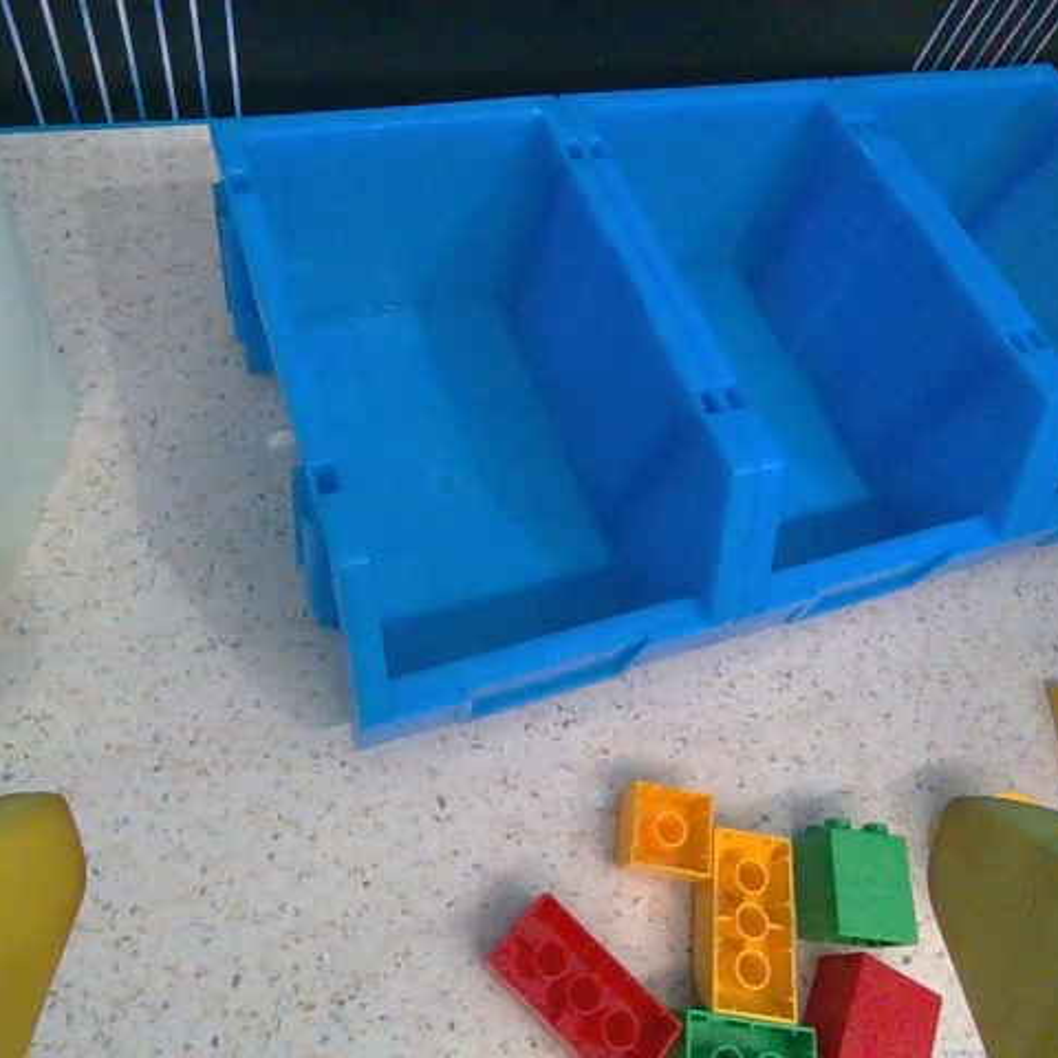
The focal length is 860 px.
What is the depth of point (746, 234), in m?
0.49
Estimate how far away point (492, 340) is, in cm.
45.0
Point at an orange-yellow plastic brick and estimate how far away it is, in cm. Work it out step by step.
Pixel: (746, 926)
Edges: (695, 925), (794, 925)
Apparent size = 794 − 695 = 99 px
Actual size ≈ 3.7 cm
Distance from the camera = focal length × actual size ÷ apparent size = 860 × 3.7 ÷ 99 = 32.1 cm
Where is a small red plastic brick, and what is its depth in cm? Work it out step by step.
Pixel: (869, 1012)
Edges: (807, 1006), (940, 1006)
Apparent size = 940 − 807 = 133 px
Actual size ≈ 4.5 cm
Distance from the camera = focal length × actual size ÷ apparent size = 860 × 4.5 ÷ 133 = 29.1 cm
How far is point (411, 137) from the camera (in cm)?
36.4
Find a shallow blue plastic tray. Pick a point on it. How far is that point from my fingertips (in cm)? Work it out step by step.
Where the fingertips would meet: at (500, 842), depth ≈ 9.3 cm
Shallow blue plastic tray: at (657, 373), depth ≈ 33.0 cm
Forward = object depth − fingertip depth = 33.0 − 9.3 = 23.7 cm
Right of the fingertips ≈ 6.4 cm
Down from the fingertips ≈ -9.4 cm
Straight-line distance = √(forward² + right² + down²) = √(23.7² + 6.4² + (-9.4)²) = 26.3 cm
